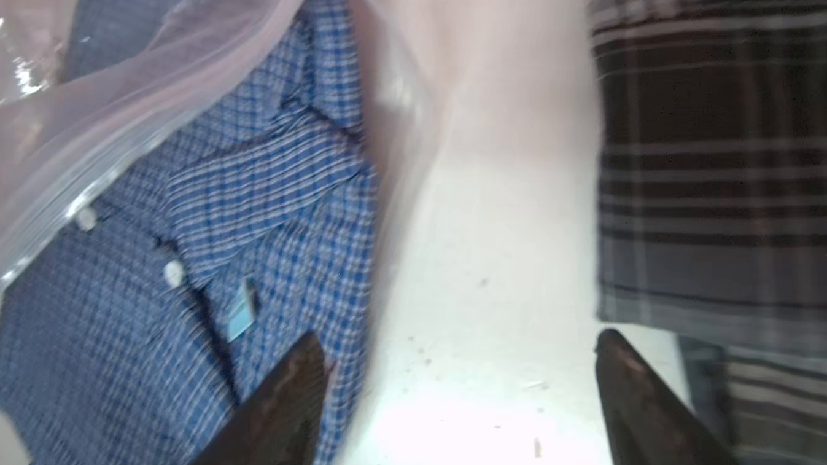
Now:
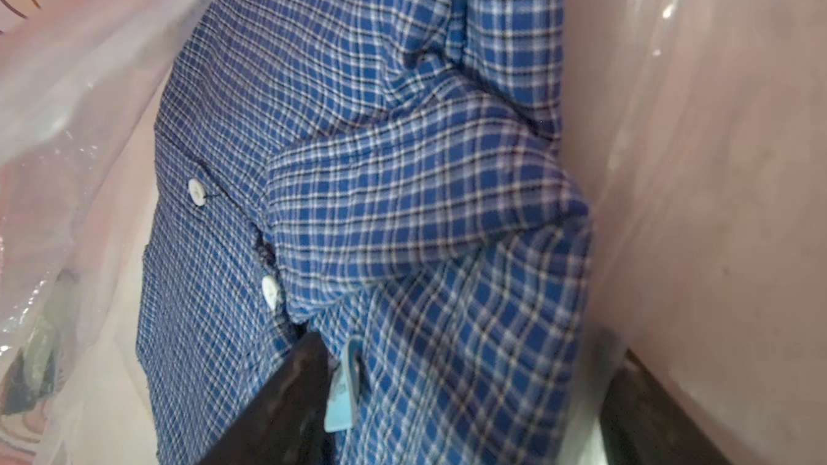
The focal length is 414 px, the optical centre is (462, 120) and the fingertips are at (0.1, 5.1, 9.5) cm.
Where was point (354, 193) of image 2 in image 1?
[246, 186]
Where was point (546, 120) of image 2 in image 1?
[356, 132]
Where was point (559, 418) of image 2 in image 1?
[369, 261]
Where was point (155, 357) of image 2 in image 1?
[20, 389]
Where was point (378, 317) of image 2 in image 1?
[265, 255]
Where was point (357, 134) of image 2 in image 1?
[246, 151]
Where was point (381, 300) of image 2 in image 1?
[267, 244]
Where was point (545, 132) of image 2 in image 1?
[355, 138]
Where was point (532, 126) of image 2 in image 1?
[349, 135]
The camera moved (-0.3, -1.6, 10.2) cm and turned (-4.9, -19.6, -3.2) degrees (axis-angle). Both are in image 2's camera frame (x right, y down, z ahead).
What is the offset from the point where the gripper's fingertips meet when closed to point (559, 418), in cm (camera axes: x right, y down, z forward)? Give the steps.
In image 1: (369, 261)
Lens distortion: small
Without the rotation = (369, 261) rotated by (4.9, 19.6, 3.2) degrees = (506, 219)
Parallax in y = 219 - 418 = -199 px
Pixels from centre = 219 - 120 = 99 px
Depth = (focal length * move down - pixels from centre * move ahead) / parallax = (414 * (-1.6) - 99 * 10.2) / (-199) = (-662.4 - 1009.8) / (-199) = -1672.2 / (-199) = 8.4 cm
Right of the camera: about 2.0 cm
Down from the camera: about 5.6 cm
From the fingertips = (right, down, depth) - fingertips = (2.0, 5.6, 8.4) - (0.1, 5.1, 9.5) = (1.9, 0.5, -1.1) cm
Between the fingers? yes
